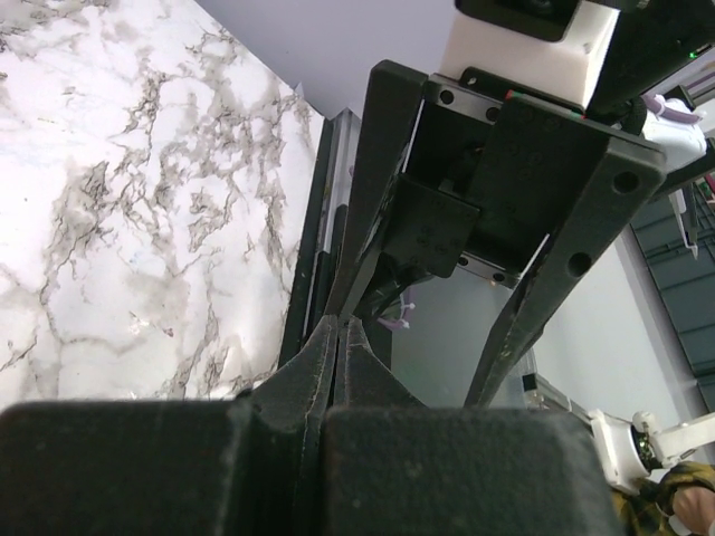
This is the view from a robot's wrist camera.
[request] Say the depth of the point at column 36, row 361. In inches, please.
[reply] 10.9 in
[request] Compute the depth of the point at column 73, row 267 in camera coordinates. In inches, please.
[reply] 12.3 in
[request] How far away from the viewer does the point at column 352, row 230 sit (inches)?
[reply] 7.1 in
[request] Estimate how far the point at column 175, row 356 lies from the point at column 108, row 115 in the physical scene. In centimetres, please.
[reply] 22.3 cm
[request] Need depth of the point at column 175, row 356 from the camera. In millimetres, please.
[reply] 346 mm
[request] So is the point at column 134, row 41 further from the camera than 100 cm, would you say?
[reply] no
